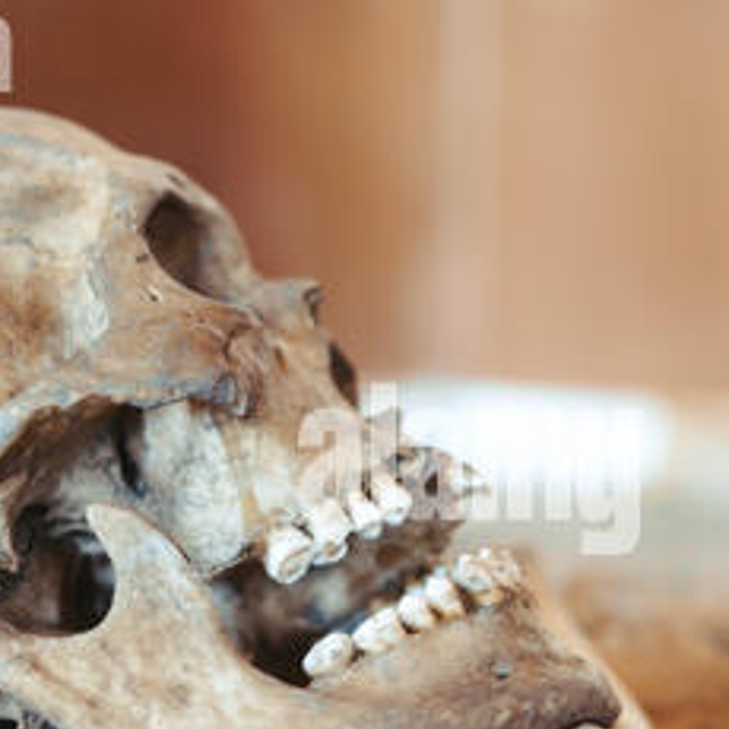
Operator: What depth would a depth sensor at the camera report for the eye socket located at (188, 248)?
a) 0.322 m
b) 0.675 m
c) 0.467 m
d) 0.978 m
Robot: c) 0.467 m
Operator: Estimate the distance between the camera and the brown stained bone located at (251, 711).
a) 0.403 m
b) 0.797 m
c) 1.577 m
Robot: a) 0.403 m
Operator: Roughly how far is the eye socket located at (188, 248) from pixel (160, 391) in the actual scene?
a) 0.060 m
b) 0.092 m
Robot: a) 0.060 m
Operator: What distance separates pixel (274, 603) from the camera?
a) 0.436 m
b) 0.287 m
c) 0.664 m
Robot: a) 0.436 m
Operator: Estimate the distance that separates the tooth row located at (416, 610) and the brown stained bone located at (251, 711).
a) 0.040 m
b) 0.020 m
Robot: a) 0.040 m
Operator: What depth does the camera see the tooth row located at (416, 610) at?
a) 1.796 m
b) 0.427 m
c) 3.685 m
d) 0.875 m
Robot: b) 0.427 m
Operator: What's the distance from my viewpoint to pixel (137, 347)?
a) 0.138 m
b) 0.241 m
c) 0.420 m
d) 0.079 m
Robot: c) 0.420 m
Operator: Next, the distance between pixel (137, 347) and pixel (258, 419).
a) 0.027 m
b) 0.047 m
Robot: a) 0.027 m
